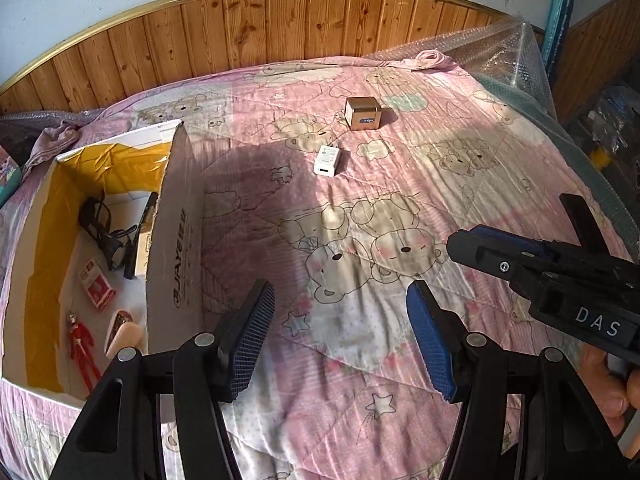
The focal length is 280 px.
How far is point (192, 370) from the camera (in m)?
0.061
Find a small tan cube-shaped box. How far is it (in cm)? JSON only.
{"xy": [363, 113], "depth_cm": 45.5}
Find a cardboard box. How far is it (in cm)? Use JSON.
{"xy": [174, 222], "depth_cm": 23.2}
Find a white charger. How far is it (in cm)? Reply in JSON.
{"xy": [328, 161], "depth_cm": 39.9}
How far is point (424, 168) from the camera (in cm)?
43.3
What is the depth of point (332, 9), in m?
0.527
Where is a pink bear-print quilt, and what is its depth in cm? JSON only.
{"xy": [386, 199], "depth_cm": 38.8}
